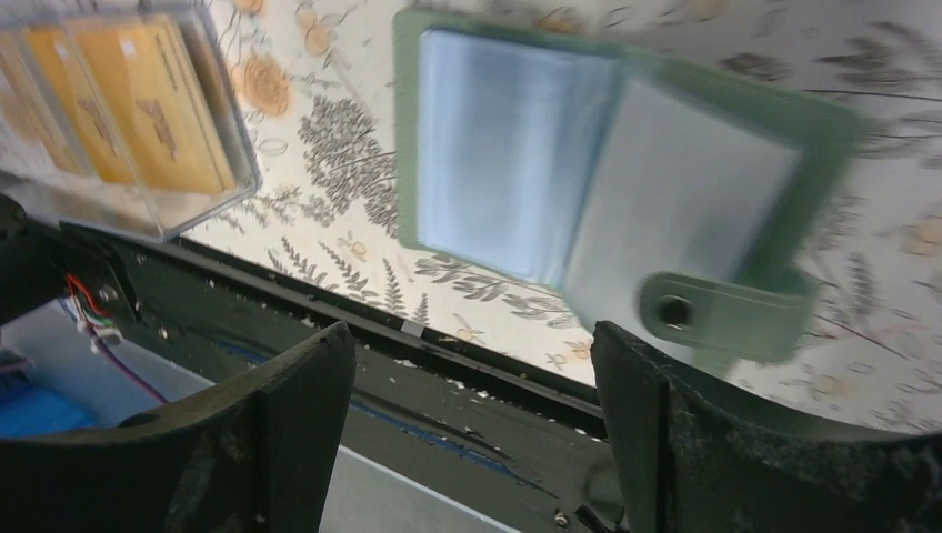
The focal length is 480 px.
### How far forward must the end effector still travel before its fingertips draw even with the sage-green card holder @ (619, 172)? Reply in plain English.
The sage-green card holder is 4.8 centimeters ahead.

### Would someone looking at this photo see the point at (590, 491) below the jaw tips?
Yes.

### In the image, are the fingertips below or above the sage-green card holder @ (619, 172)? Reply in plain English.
In the image, the fingertips are below the sage-green card holder @ (619, 172).

